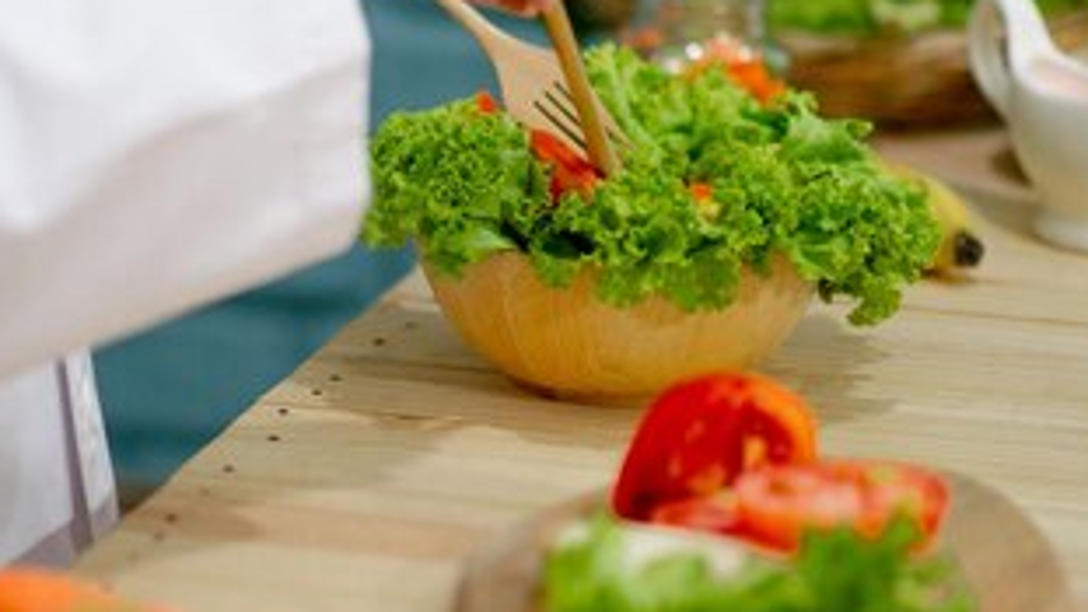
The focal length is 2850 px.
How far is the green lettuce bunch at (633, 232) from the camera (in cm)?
149.8
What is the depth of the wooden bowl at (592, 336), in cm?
150.4
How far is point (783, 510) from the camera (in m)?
1.226
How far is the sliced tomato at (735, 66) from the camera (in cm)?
172.0
